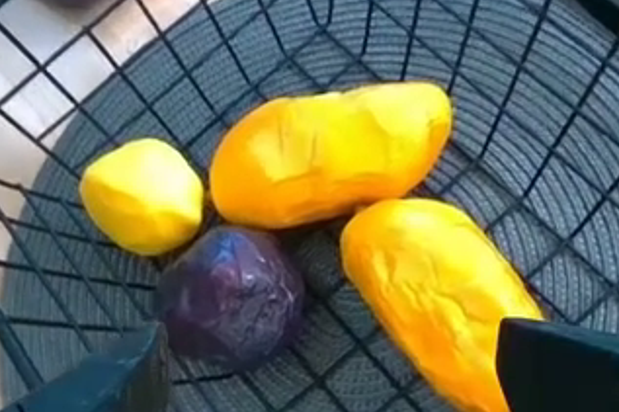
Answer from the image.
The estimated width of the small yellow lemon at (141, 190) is 5.4 cm.
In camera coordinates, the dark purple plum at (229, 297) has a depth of 26.2 cm.
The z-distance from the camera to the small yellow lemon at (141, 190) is 29.7 cm.
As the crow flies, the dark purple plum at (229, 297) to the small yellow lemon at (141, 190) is 7.3 cm.
